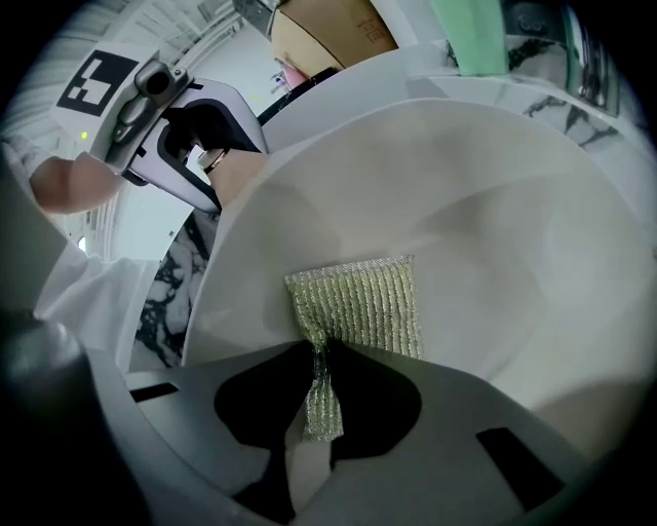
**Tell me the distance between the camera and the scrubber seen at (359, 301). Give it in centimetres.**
11.3

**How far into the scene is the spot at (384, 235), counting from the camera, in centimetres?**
12.6

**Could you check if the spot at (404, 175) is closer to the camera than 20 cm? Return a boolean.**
True

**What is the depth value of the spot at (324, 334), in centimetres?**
11.2

